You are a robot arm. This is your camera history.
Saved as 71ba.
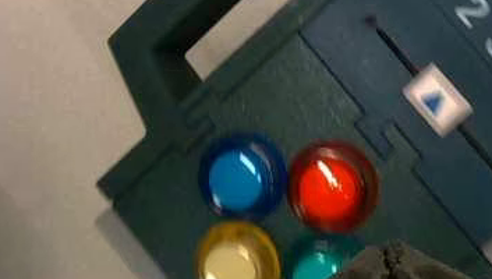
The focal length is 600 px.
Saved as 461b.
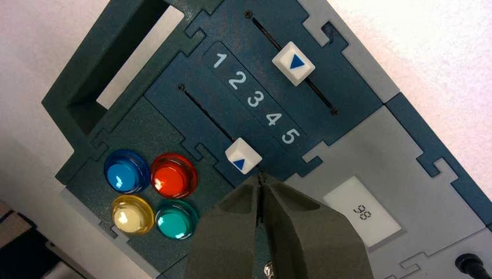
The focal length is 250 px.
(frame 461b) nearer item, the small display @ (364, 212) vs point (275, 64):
Point (275, 64)
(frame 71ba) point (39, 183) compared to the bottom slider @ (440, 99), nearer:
The bottom slider @ (440, 99)
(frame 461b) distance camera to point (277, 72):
14 centimeters
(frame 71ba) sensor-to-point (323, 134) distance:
21 centimeters
